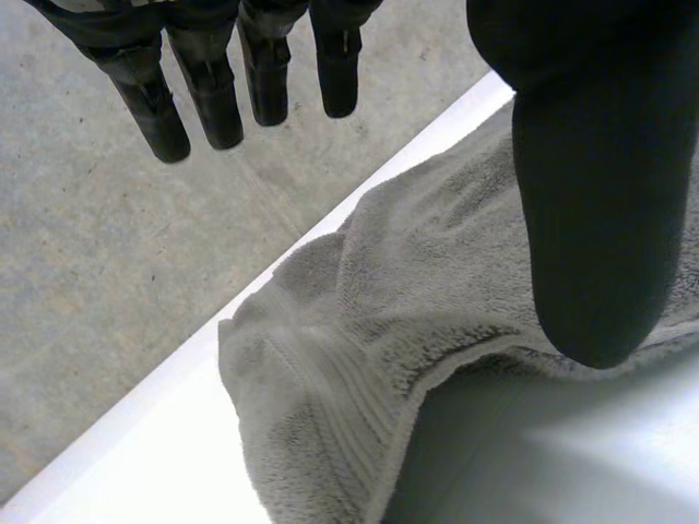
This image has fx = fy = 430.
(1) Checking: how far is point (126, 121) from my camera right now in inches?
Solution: 23.1
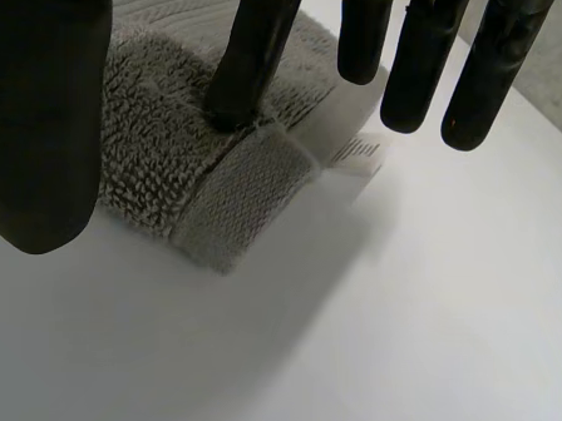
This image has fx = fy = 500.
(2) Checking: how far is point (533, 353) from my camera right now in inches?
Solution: 8.8
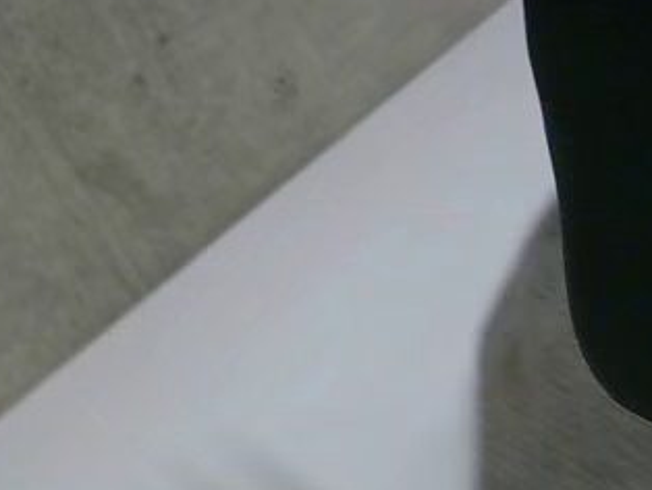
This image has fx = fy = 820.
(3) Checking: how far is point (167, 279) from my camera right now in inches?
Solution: 27.2
